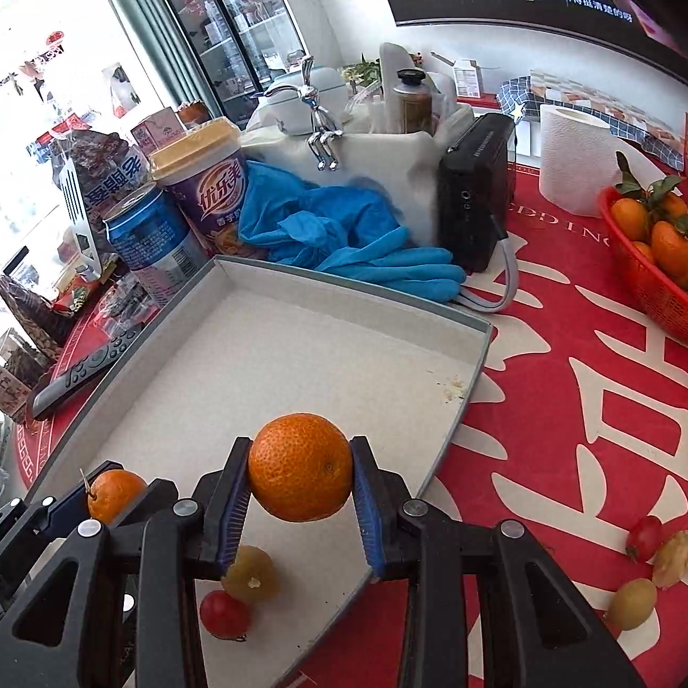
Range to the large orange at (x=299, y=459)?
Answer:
~0.095 metres
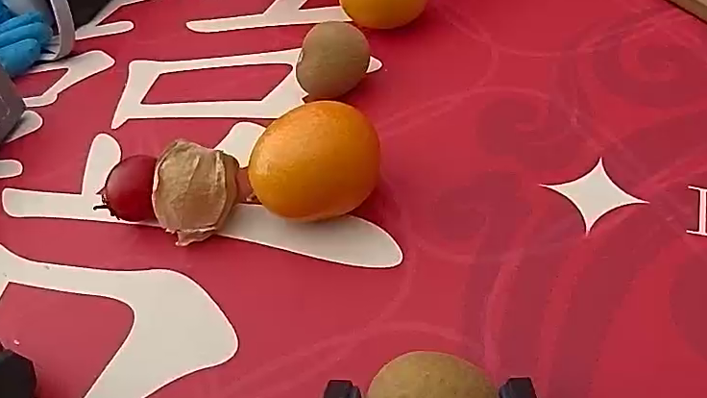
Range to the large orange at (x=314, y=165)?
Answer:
~0.152 metres
